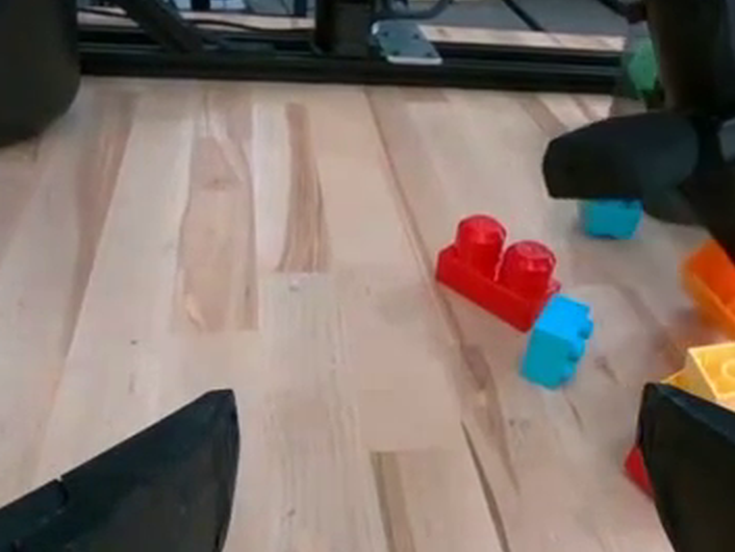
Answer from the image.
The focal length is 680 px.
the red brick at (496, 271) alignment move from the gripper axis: right by 4.8 cm, then down by 5.7 cm
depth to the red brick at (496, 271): 37.2 cm
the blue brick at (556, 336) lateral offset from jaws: right by 6.7 cm
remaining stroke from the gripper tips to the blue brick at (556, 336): 19.4 cm
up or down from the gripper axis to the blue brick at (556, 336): down
